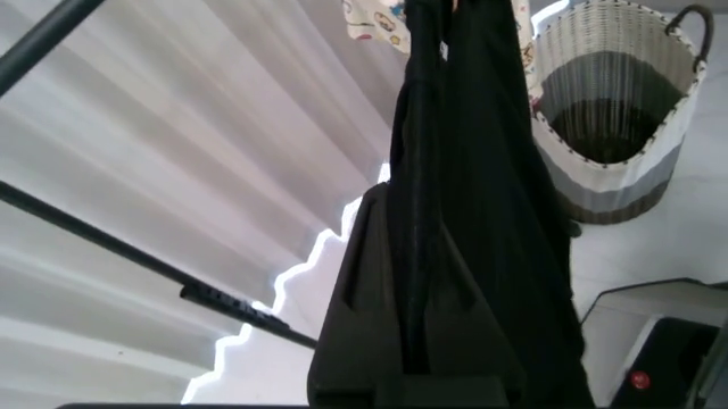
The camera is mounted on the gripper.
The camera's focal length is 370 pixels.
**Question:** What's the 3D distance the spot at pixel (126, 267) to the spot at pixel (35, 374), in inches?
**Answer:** 17.4 inches

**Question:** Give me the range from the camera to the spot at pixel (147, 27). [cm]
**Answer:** 94.4 centimeters

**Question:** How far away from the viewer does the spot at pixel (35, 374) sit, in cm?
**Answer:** 117.1 centimeters

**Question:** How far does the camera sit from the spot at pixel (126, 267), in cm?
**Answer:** 119.7 centimeters

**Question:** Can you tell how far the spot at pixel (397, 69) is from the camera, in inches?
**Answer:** 56.2 inches

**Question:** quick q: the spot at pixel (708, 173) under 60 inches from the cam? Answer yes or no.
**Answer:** yes

